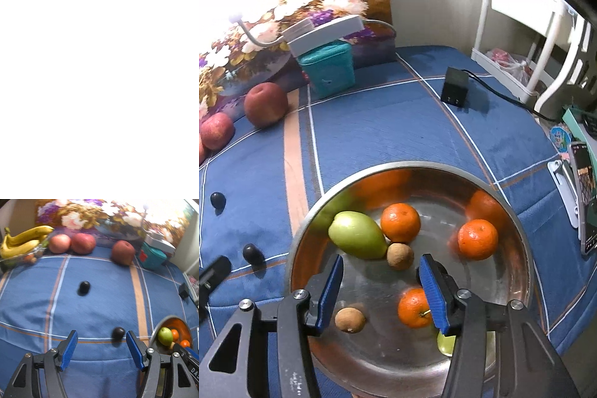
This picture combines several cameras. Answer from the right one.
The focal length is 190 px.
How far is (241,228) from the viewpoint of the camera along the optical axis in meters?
0.176

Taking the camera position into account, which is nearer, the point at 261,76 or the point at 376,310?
the point at 376,310

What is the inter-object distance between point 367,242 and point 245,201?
0.610ft

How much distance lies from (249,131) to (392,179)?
28.2cm

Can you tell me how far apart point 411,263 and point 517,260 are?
10.8 centimetres

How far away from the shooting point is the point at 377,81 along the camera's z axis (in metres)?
0.279

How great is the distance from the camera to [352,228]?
0.149m

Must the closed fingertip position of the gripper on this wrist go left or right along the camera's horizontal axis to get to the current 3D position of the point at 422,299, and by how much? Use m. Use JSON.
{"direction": "right", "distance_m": 0.032}

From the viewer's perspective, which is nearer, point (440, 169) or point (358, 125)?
point (440, 169)

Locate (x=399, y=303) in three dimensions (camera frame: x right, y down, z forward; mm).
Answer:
(3, 98, 158)

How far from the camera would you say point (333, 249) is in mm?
171

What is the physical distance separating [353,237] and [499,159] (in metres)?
0.209

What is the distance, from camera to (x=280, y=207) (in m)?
0.188

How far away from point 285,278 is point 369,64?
38.3 cm

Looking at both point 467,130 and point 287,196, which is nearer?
point 287,196

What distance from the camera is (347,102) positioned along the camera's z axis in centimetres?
25.5

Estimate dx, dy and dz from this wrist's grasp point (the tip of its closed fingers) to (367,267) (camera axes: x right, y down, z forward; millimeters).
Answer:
(-17, 21, 44)

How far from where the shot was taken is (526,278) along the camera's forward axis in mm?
138

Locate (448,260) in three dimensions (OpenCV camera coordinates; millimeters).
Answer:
(51, 60, 174)

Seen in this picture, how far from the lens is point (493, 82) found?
0.303 meters

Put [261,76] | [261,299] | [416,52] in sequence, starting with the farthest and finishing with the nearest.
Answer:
[416,52], [261,76], [261,299]

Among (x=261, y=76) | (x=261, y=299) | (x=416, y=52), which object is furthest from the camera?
(x=416, y=52)

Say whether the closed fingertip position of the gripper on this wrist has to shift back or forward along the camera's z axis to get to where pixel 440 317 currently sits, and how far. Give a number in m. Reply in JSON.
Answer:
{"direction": "back", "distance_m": 0.057}

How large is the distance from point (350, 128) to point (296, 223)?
14.0 centimetres

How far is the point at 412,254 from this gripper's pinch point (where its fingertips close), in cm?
4.0

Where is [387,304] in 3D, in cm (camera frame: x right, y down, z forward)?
(-0.8, 9.9, 15.7)

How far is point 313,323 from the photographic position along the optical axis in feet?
0.184
